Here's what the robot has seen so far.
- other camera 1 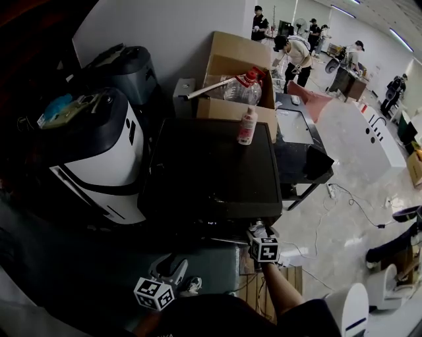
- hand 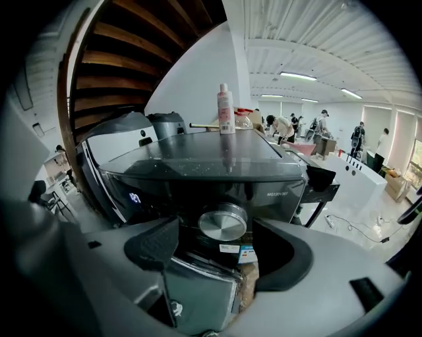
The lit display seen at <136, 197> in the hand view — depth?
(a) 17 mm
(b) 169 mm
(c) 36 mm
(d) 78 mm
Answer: (b) 169 mm
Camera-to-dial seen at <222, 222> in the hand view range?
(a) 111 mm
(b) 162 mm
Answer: (a) 111 mm
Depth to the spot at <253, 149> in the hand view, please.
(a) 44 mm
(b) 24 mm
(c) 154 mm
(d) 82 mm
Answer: (c) 154 mm
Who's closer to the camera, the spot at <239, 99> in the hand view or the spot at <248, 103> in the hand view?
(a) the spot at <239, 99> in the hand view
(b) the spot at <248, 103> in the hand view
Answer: (a) the spot at <239, 99> in the hand view
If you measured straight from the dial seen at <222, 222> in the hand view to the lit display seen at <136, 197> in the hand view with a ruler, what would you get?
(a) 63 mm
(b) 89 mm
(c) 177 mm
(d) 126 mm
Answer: (c) 177 mm
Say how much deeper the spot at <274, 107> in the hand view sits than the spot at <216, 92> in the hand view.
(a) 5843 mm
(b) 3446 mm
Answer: (b) 3446 mm
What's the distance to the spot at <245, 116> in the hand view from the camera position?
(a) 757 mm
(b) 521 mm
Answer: (a) 757 mm
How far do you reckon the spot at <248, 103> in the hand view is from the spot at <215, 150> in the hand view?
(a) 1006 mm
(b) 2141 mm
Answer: (b) 2141 mm
